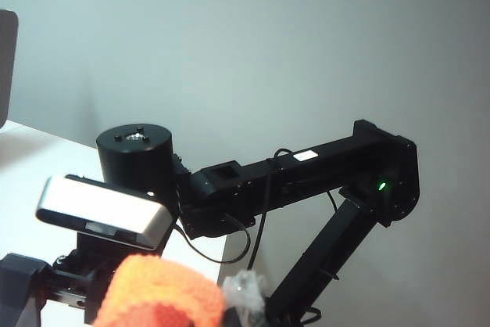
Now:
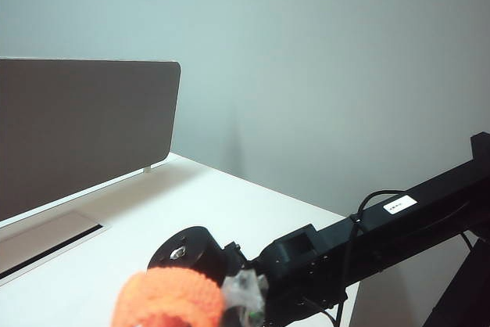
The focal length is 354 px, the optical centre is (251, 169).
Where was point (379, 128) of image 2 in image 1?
[238, 101]
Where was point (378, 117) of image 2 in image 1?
[237, 90]
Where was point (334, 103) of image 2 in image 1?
[197, 74]
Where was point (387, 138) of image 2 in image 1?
[244, 111]
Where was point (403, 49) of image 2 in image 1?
[259, 27]
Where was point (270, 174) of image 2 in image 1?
hidden
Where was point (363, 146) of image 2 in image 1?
[224, 117]
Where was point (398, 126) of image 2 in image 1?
[254, 99]
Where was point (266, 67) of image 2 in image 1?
[124, 28]
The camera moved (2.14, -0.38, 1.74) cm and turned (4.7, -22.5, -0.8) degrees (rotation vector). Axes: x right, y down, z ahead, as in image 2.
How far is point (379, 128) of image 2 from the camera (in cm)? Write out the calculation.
Same point in image 1: (238, 101)
Lens distortion: small
With the camera's turn undone = (238, 101) rotated by (-4.7, 22.5, 0.8) degrees = (383, 128)
Disparity in x = 383 − 379 = 4 px, too small to triangulate
Depth ≈ 118.9 cm
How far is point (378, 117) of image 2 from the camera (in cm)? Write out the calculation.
Same point in image 1: (237, 90)
Lens distortion: small
With the camera's turn undone = (237, 90) rotated by (-4.7, 22.5, 0.8) degrees = (382, 117)
Disparity in x = 382 − 378 = 4 px, too small to triangulate
Depth ≈ 118.0 cm
